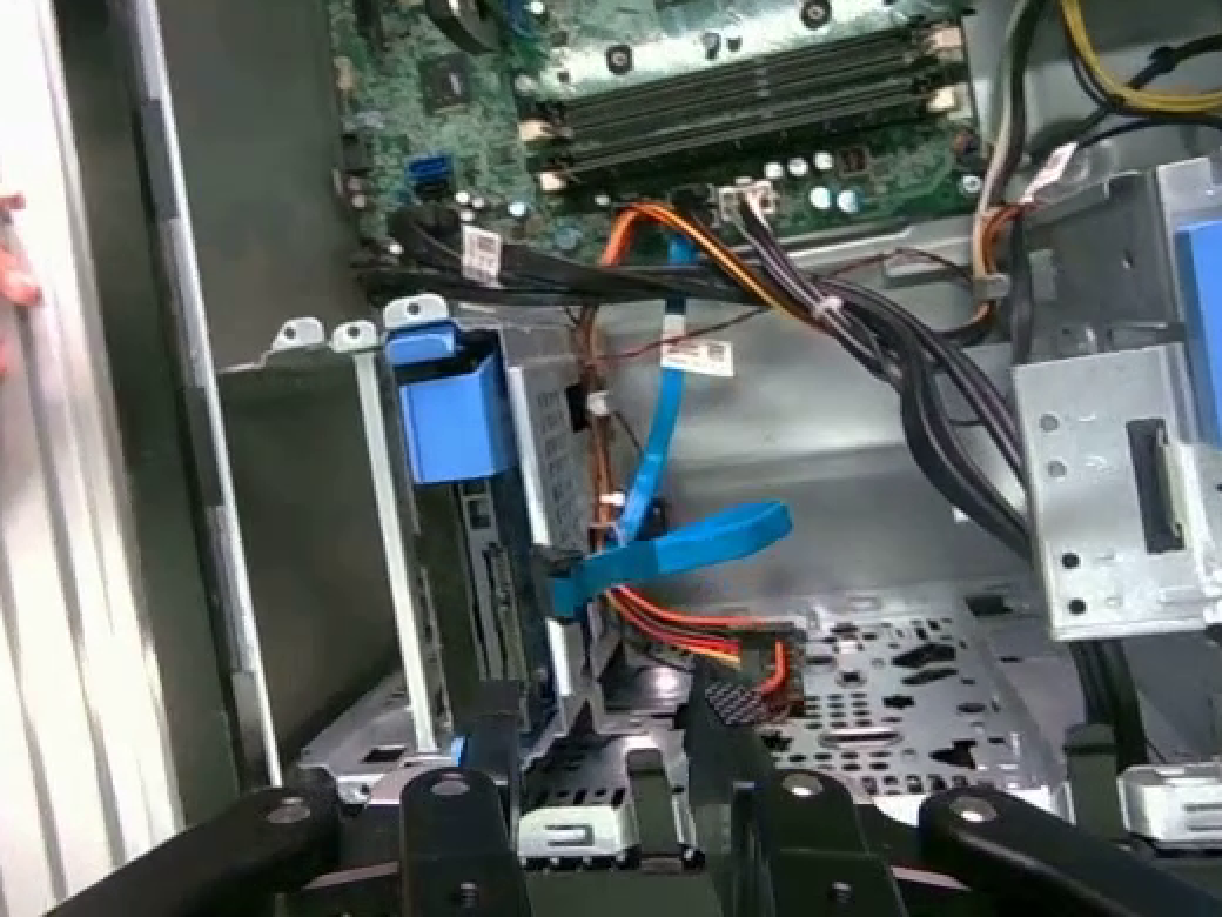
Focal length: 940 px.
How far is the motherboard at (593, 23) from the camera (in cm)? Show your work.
Real size: about 25.0 cm
Edge pixels: (330, 23), (959, 23)
Size in the image = 959 - 330 = 629 px
Distance = focal length * real size / size in the image = 940 * 25.0 / 629 = 37.4 cm
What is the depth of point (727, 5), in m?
0.35
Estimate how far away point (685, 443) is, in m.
0.39
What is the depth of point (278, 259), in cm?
32.0
